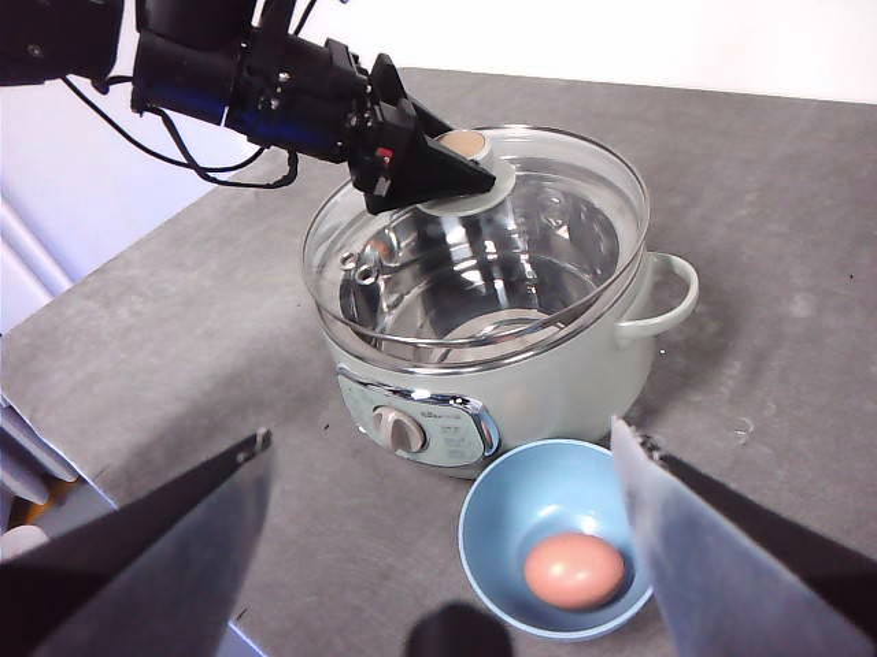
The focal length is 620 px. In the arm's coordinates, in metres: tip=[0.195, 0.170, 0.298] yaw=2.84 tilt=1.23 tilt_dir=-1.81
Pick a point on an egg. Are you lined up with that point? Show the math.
Egg: pixel (576, 570)
Going straight down, the gripper lands: below the image
Gap right in the image ≈ 0.031 m
Gap up in the image ≈ 0.095 m
Image right, in the arm's axes = (cos(yaw), sin(yaw)) = (cos(2.84), sin(2.84)) = (-0.955, 0.297)
Image up, in the arm's axes = (-sin(yaw), cos(yaw)) = (-0.297, -0.955)
Move = gap right × image right + gap up × image up = 0.031 × (-0.955, 0.297) + 0.095 × (-0.297, -0.955) = (-0.058, -0.082) m
New position = tip + move = (0.195, 0.170) + (-0.058, -0.082) = (0.137, 0.088) m
Distance to move = √((-0.058)² + (-0.082)²) = 0.100 m
Lined up (within 0.02 m)? 0.100 ≥ 0.02, so no
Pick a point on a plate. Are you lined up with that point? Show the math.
Plate: pixel (493, 513)
Going straight down, the gripper lands: below the image
Gap right in the image ≈ -0.015 m
Gap up in the image ≈ 0.139 m
Image right, in the arm's axes = (cos(yaw), sin(yaw)) = (cos(2.84), sin(2.84)) = (-0.955, 0.297)
Image up, in the arm's axes = (-sin(yaw), cos(yaw)) = (-0.297, -0.955)
Move = gap right × image right + gap up × image up = -0.015 × (-0.955, 0.297) + 0.139 × (-0.297, -0.955) = (-0.027, -0.137) m
New position = tip + move = (0.195, 0.170) + (-0.027, -0.137) = (0.168, 0.033) m
Distance to move = √((-0.027)² + (-0.137)²) = 0.140 m
Lined up (within 0.02 m)? 0.140 ≥ 0.02, so no
